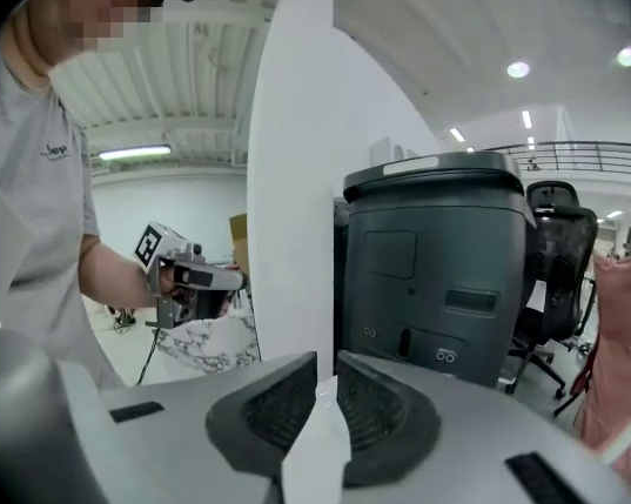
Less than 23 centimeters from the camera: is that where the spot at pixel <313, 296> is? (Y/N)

N.

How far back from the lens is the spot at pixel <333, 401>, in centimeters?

32.5 centimeters.

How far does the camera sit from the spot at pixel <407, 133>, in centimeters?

189.2 centimeters.

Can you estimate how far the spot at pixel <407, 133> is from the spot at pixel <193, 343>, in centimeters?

285.8 centimeters.

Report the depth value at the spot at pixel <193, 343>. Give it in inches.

25.4 inches.

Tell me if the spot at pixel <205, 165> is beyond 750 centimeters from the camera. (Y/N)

N.

